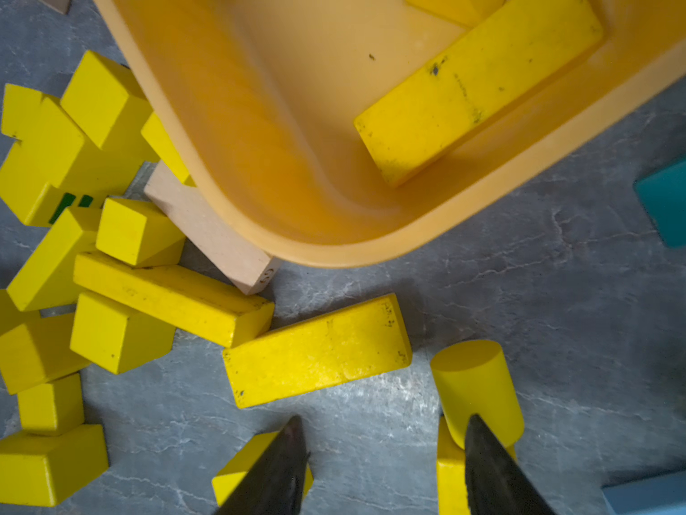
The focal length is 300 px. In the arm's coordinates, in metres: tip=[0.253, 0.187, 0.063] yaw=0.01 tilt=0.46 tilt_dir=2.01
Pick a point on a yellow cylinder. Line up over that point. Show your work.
Yellow cylinder: pixel (471, 368)
Where the gripper would land: (404, 371)
Offset right in the picture ≈ 0.028 m
Offset up in the picture ≈ 0.014 m
Picture right, in the arm's axes = (cos(yaw), sin(yaw)) = (cos(0.01), sin(0.01)) = (1.000, 0.010)
Picture up, in the arm's axes = (-sin(yaw), cos(yaw)) = (-0.010, 1.000)
Move = offset right × picture right + offset up × picture up = 0.028 × (1.000, 0.010) + 0.014 × (-0.010, 1.000) = (0.028, 0.014) m
Goal = tip + move = (0.253, 0.187) + (0.028, 0.014) = (0.281, 0.201) m
Distance to move = √(0.028² + 0.014²) = 0.031 m
Lined up already (within 0.02 m)? 0.031 ≥ 0.02, so no
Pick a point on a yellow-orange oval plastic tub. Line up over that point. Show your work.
Yellow-orange oval plastic tub: pixel (260, 75)
Where the gripper would land: (404, 371)
Offset right in the picture ≈ -0.070 m
Offset up in the picture ≈ 0.131 m
Picture right, in the arm's axes = (cos(yaw), sin(yaw)) = (cos(0.01), sin(0.01)) = (1.000, 0.010)
Picture up, in the arm's axes = (-sin(yaw), cos(yaw)) = (-0.010, 1.000)
Move = offset right × picture right + offset up × picture up = -0.070 × (1.000, 0.010) + 0.131 × (-0.010, 1.000) = (-0.071, 0.130) m
Goal = tip + move = (0.253, 0.187) + (-0.071, 0.130) = (0.182, 0.317) m
Distance to move = √((-0.071)² + 0.130²) = 0.148 m
Lined up already (within 0.02 m)? 0.148 ≥ 0.02, so no
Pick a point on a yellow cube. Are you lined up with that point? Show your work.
Yellow cube: pixel (33, 470)
Where the gripper would land: (404, 371)
Offset right in the picture ≈ -0.198 m
Offset up in the picture ≈ -0.058 m
Picture right, in the arm's axes = (cos(yaw), sin(yaw)) = (cos(0.01), sin(0.01)) = (1.000, 0.010)
Picture up, in the arm's axes = (-sin(yaw), cos(yaw)) = (-0.010, 1.000)
Move = offset right × picture right + offset up × picture up = -0.198 × (1.000, 0.010) + (-0.058) × (-0.010, 1.000) = (-0.197, -0.060) m
Goal = tip + move = (0.253, 0.187) + (-0.197, -0.060) = (0.056, 0.127) m
Distance to move = √((-0.197)² + (-0.060)²) = 0.206 m
Lined up (within 0.02 m)? 0.206 ≥ 0.02, so no
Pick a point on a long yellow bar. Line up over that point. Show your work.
Long yellow bar: pixel (182, 297)
Where the gripper would land: (404, 371)
Offset right in the picture ≈ -0.095 m
Offset up in the picture ≈ 0.034 m
Picture right, in the arm's axes = (cos(yaw), sin(yaw)) = (cos(0.01), sin(0.01)) = (1.000, 0.010)
Picture up, in the arm's axes = (-sin(yaw), cos(yaw)) = (-0.010, 1.000)
Move = offset right × picture right + offset up × picture up = -0.095 × (1.000, 0.010) + 0.034 × (-0.010, 1.000) = (-0.095, 0.033) m
Goal = tip + move = (0.253, 0.187) + (-0.095, 0.033) = (0.158, 0.220) m
Distance to move = √((-0.095)² + 0.033²) = 0.101 m
Lined up already (within 0.02 m)? 0.101 ≥ 0.02, so no
